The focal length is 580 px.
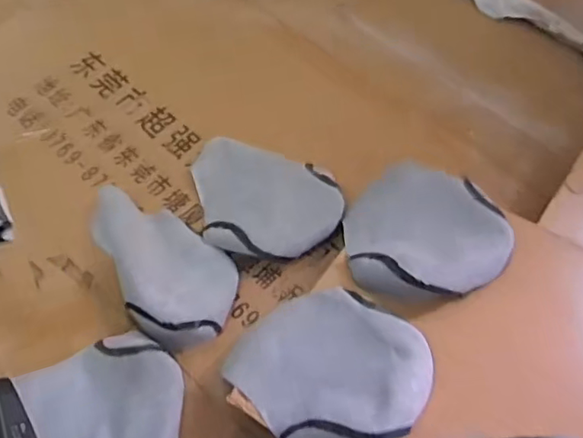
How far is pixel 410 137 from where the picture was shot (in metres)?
1.02

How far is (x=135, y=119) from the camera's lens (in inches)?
40.92

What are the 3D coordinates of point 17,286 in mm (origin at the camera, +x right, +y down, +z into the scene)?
(-420, 106, 888)

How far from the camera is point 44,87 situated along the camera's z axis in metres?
1.07

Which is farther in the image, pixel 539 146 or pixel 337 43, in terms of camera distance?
pixel 337 43

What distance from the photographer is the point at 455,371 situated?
0.72 metres

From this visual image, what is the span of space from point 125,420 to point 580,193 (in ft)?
2.27

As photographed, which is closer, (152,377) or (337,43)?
(152,377)

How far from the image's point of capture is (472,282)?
708 millimetres

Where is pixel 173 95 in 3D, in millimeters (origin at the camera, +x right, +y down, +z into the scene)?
(-212, -217, 1062)

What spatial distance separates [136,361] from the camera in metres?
0.78

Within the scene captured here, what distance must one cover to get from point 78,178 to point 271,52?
426 mm

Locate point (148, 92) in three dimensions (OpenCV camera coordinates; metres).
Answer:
(-0.257, -0.224, 1.069)

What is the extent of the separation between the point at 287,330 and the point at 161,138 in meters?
0.45

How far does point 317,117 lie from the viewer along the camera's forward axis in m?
1.08

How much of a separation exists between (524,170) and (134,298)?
2.134ft

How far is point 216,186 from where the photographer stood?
0.92 metres

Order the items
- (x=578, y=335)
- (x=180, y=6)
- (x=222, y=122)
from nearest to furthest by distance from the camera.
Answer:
1. (x=578, y=335)
2. (x=222, y=122)
3. (x=180, y=6)

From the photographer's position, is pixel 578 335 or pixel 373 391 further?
pixel 578 335

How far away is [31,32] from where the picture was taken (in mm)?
1158

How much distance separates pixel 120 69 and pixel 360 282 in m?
0.64

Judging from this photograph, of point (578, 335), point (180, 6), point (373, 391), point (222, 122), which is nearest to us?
point (373, 391)

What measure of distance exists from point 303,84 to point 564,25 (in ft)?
1.70
